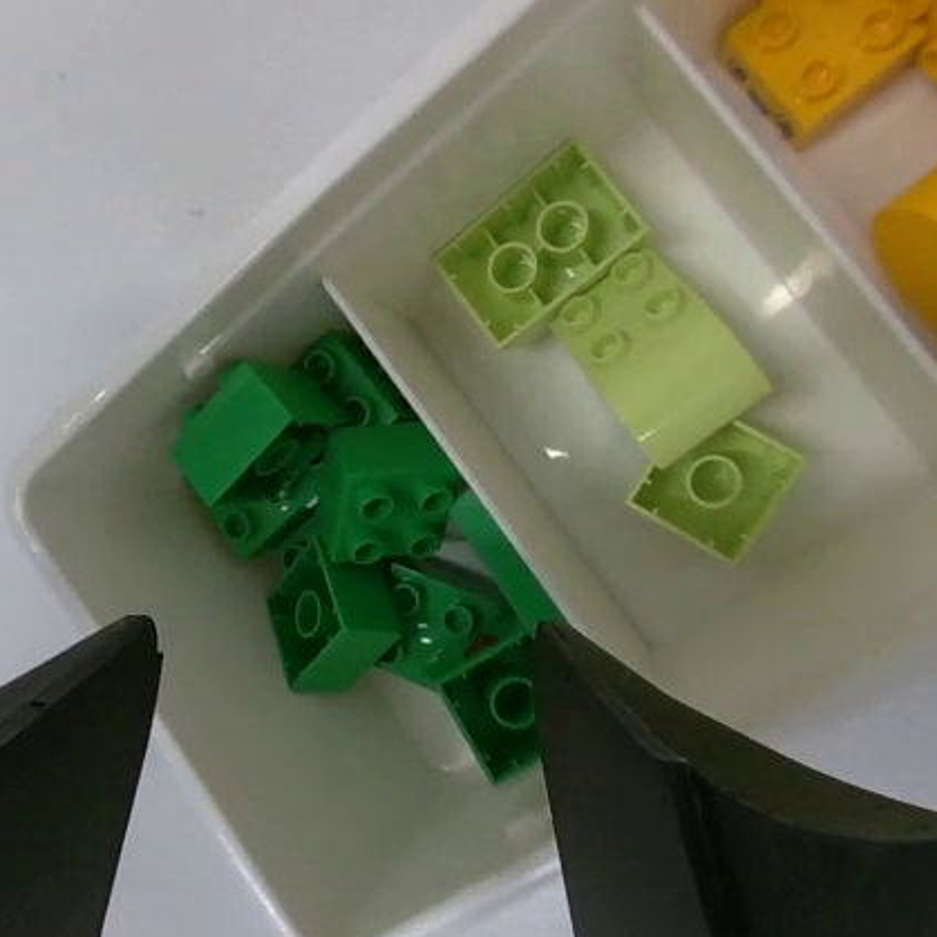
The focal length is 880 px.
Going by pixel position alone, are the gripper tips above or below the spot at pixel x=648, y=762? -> above
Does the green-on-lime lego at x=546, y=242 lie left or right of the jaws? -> right
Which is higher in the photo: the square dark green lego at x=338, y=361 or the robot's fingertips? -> the square dark green lego at x=338, y=361
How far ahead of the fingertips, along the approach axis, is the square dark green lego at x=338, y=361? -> 101 mm
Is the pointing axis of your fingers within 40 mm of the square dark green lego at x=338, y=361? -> yes
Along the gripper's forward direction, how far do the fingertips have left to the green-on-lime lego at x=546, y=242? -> 119 mm
